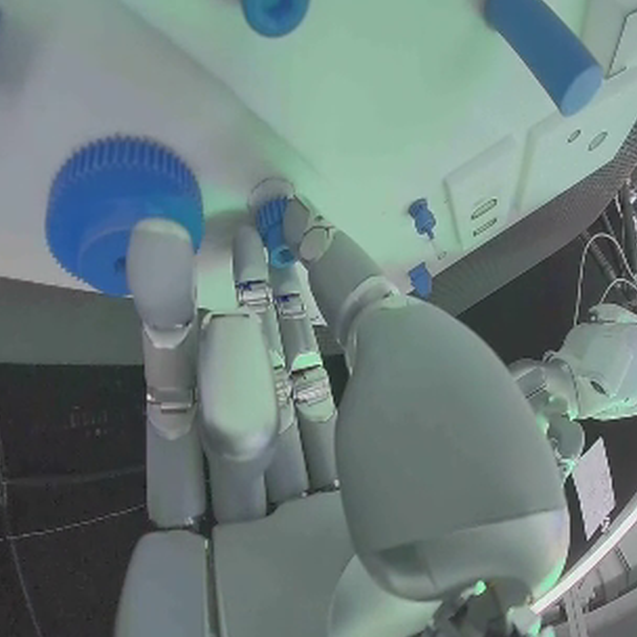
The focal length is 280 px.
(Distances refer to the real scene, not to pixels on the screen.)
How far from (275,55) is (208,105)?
0.026 m

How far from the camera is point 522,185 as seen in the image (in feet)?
0.584

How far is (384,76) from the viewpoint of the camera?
82 millimetres

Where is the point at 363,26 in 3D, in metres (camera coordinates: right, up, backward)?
(0.011, 0.069, -0.066)

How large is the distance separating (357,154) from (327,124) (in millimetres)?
24

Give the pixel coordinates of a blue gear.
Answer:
[122, 202]

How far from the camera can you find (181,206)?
8.1 centimetres

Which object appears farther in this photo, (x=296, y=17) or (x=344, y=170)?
(x=344, y=170)

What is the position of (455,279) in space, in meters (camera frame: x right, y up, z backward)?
(0.193, 0.045, -0.365)

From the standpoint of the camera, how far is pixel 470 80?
0.090 metres

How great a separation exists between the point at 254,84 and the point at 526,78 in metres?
0.130

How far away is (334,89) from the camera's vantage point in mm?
81

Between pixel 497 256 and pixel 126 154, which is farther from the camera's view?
pixel 497 256

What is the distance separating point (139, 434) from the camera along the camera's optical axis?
630 mm

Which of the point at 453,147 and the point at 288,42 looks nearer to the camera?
the point at 288,42

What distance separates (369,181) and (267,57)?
8.1 cm

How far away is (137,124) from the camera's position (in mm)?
71

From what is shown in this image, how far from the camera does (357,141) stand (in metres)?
0.107
